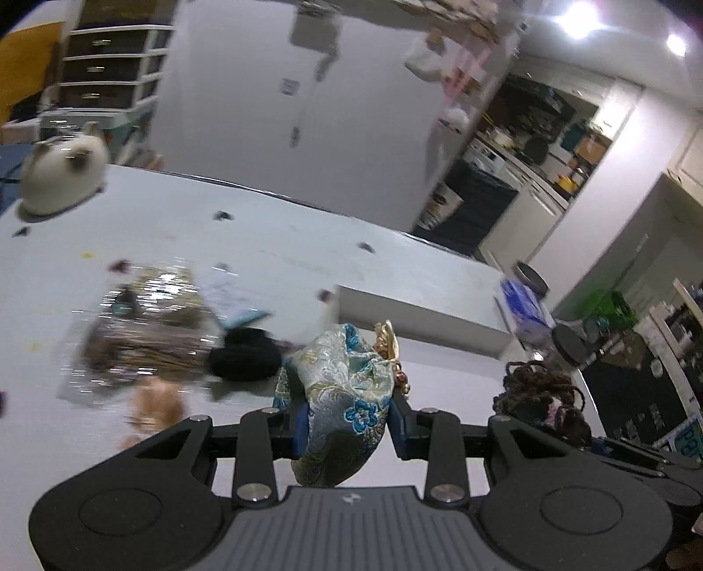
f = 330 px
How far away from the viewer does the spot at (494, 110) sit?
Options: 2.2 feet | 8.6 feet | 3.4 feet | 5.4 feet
8.6 feet
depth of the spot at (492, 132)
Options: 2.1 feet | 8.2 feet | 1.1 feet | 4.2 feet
8.2 feet
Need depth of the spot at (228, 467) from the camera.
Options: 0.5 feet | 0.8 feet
0.8 feet
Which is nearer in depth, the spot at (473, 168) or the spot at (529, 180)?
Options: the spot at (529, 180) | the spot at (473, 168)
the spot at (473, 168)
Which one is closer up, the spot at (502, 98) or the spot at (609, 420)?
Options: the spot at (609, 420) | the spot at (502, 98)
the spot at (609, 420)
